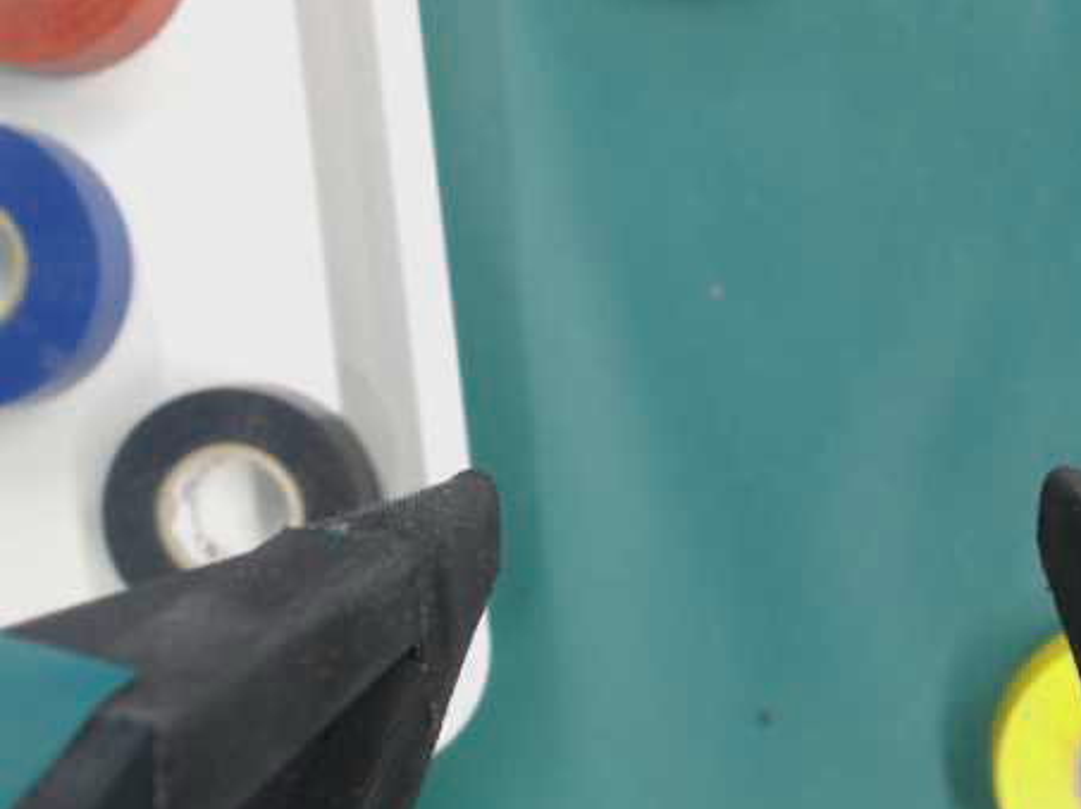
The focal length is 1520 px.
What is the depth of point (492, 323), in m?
0.402
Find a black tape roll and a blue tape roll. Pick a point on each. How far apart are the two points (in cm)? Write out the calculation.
Black tape roll: at (304, 452), depth ≈ 38.7 cm
Blue tape roll: at (65, 256), depth ≈ 38.3 cm
Difference in the image plane ≈ 7.7 cm
Depth difference = 38.7 - 38.3 = 0.4 cm
Distance = √(difference in the image plane² + depth difference²) = √(7.7² + 0.4²) = 7.7 cm
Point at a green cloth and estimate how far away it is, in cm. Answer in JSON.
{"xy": [888, 204], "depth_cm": 39.7}
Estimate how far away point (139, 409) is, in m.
0.406
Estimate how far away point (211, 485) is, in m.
0.407
